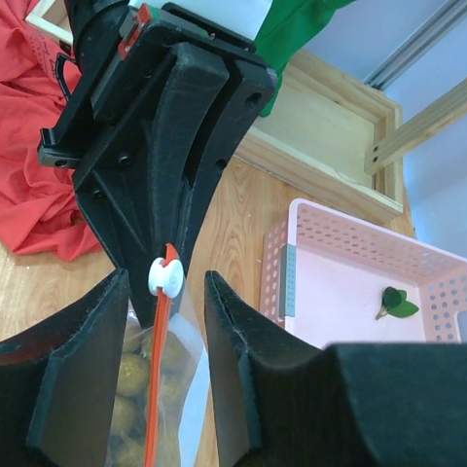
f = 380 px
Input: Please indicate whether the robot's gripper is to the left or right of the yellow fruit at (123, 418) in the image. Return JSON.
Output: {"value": "right"}
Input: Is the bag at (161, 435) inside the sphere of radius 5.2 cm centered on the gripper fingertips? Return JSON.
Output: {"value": false}
